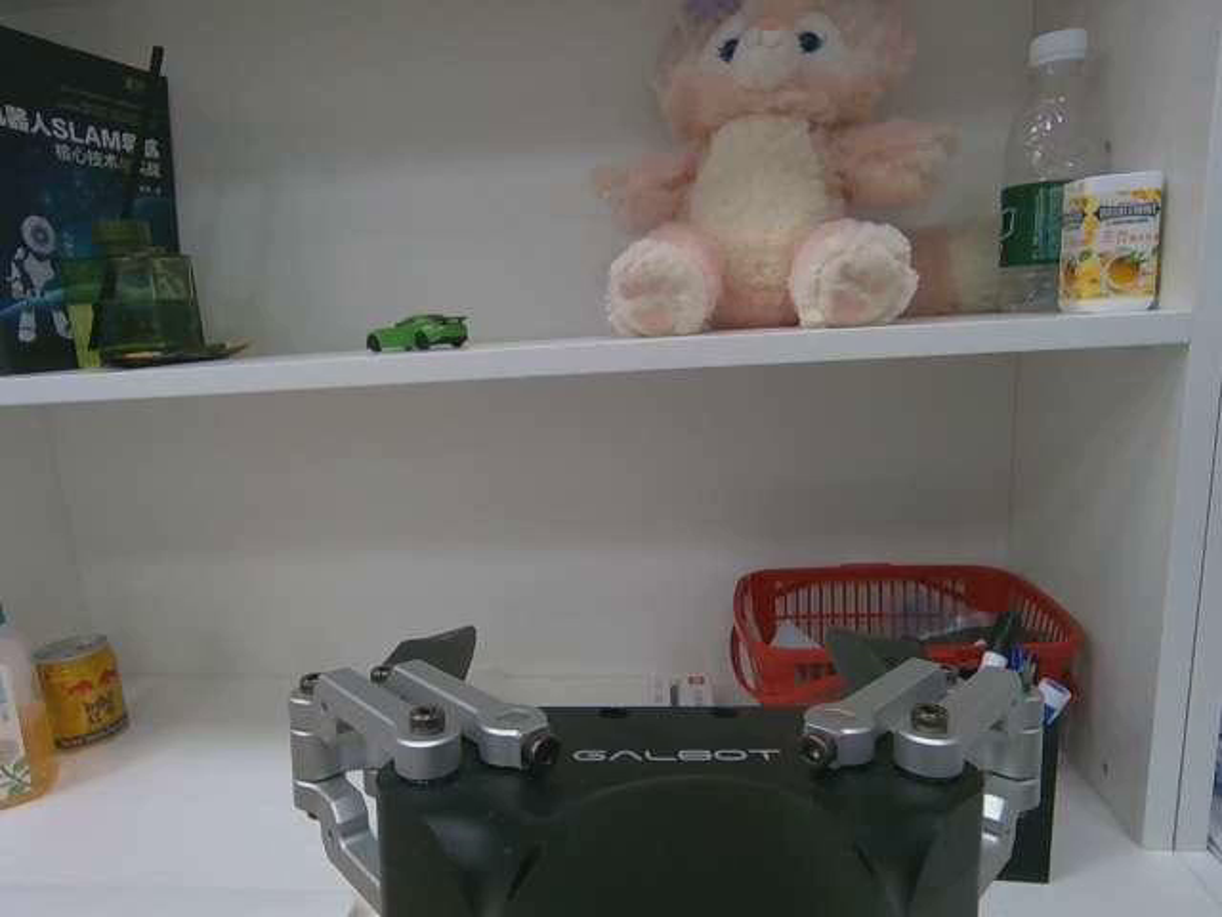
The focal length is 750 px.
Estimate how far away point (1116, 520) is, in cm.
50.5
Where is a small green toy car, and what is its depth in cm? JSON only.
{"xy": [422, 333], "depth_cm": 52.7}
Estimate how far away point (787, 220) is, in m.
0.519
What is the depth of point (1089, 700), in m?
0.549
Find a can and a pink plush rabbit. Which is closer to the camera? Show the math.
Can: at (79, 667), depth ≈ 67.7 cm
Pink plush rabbit: at (774, 85), depth ≈ 52.8 cm
Compare the depths: 52.8 < 67.7
Answer: pink plush rabbit
